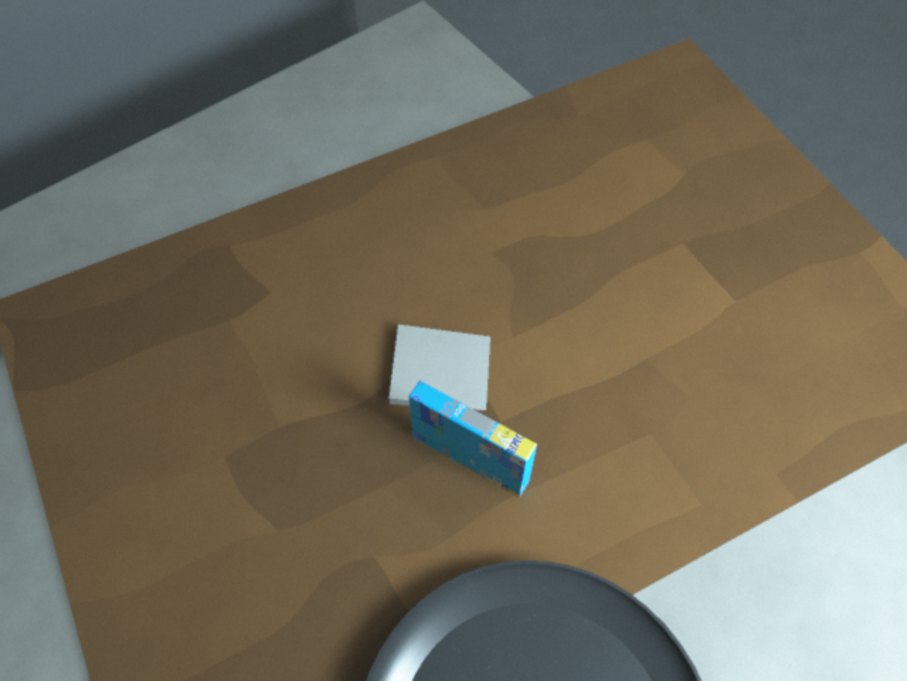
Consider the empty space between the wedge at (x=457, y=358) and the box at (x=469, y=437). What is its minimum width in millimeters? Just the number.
13
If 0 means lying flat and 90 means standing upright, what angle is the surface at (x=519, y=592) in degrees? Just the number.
28
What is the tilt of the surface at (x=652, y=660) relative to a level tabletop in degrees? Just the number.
27
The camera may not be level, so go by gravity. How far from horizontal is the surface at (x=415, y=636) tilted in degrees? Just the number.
33
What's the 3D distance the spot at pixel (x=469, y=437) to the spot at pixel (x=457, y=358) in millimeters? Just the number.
101
